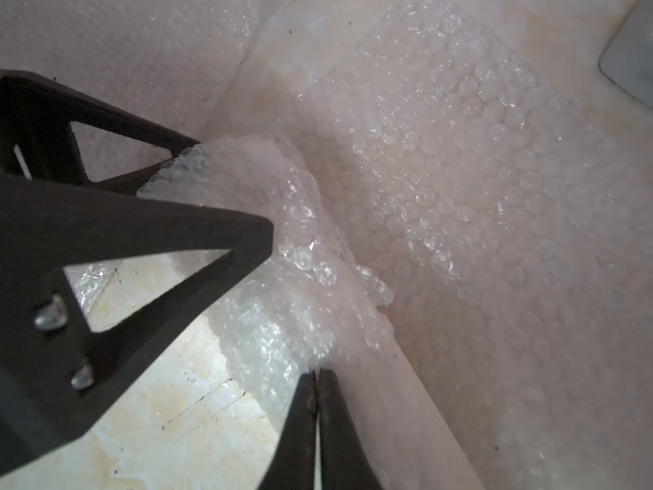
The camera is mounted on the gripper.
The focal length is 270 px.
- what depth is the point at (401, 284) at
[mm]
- 159 mm.
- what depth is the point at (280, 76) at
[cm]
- 17 cm.
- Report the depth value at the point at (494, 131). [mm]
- 162 mm.
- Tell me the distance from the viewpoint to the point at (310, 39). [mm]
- 172 mm.
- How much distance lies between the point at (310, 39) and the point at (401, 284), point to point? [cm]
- 15 cm.
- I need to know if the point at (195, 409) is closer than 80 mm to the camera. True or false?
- False.
